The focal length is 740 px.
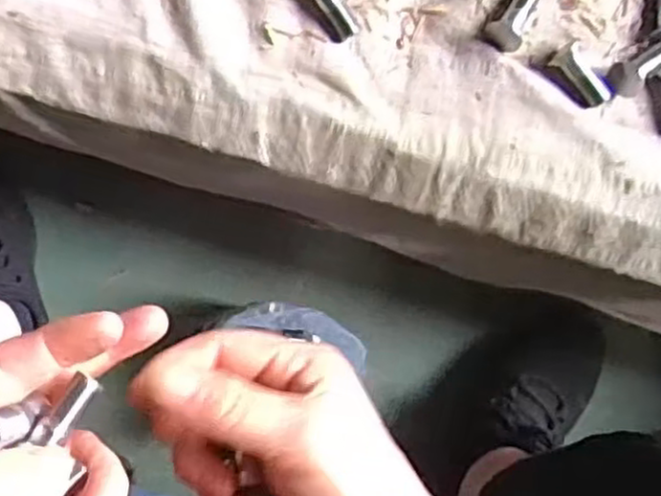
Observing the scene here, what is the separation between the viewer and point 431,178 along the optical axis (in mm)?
410

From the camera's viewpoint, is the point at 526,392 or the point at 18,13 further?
the point at 526,392

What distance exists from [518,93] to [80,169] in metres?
0.411

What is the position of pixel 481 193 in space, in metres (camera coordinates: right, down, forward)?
(0.080, -0.028, 0.416)

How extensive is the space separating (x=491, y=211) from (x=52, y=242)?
40.3 centimetres

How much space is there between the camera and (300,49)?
39.4 cm

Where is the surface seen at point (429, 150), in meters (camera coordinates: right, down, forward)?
(0.050, -0.050, 0.401)

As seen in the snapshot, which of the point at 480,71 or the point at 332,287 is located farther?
the point at 332,287

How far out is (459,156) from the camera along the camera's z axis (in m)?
0.403

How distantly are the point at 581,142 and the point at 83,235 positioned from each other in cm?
43.2

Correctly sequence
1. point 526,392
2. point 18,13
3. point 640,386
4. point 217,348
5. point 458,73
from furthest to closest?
1. point 640,386
2. point 526,392
3. point 458,73
4. point 18,13
5. point 217,348

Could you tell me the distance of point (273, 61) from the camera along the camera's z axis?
0.390m

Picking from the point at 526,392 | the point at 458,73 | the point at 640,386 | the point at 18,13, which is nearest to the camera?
the point at 18,13

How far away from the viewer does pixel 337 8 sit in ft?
1.279

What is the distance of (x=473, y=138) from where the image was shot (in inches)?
15.85

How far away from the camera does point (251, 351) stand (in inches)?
10.72

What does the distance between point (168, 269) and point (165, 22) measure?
0.330 m

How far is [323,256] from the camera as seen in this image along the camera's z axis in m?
0.697

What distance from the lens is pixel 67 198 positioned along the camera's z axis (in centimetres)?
66.4

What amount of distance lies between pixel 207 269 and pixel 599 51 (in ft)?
1.273

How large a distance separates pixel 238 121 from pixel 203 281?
0.318 meters

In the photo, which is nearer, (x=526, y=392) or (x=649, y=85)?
(x=649, y=85)

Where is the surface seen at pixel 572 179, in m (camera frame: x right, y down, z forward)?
(0.125, -0.035, 0.412)
